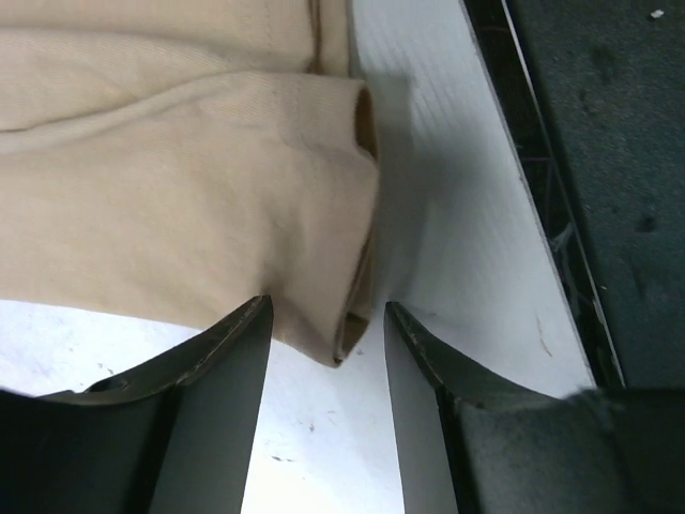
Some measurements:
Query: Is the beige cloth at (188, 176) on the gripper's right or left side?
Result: Pretty sure it's left.
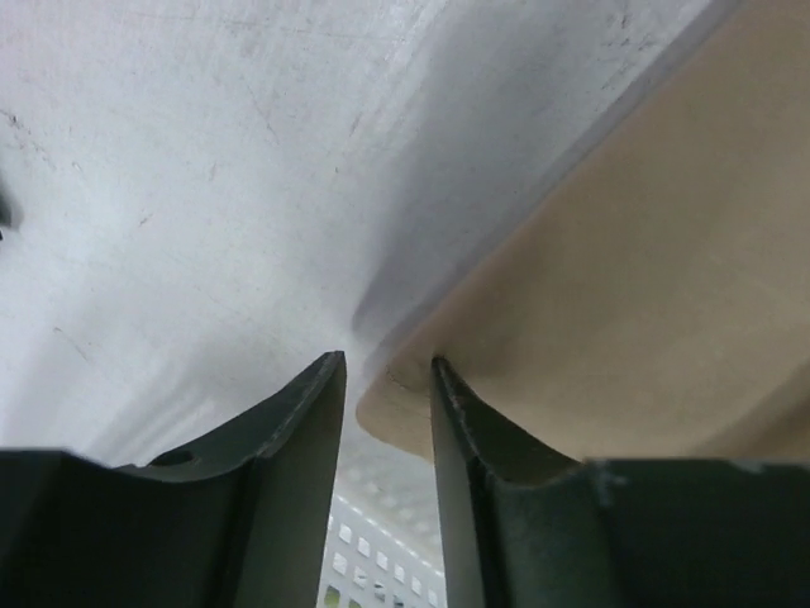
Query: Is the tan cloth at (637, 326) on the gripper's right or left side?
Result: Pretty sure it's right.
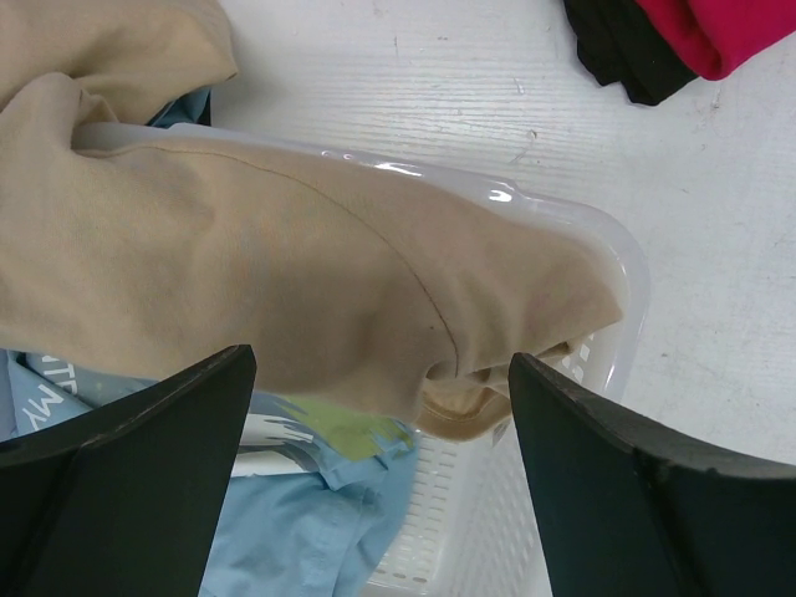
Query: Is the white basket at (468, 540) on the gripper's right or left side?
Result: Pretty sure it's right.
